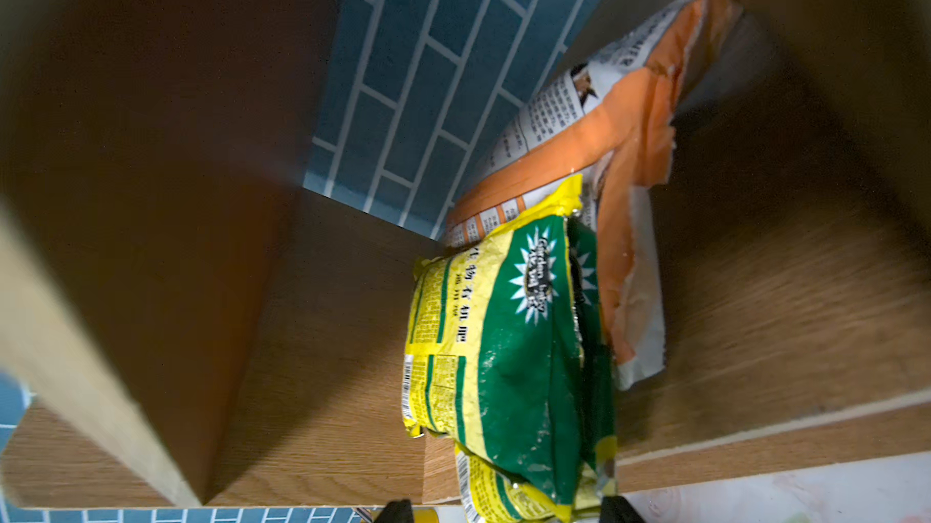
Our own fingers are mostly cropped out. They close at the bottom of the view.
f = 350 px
Distance from the claw tips to the orange-white bag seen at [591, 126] is estimated at 12.7 cm.
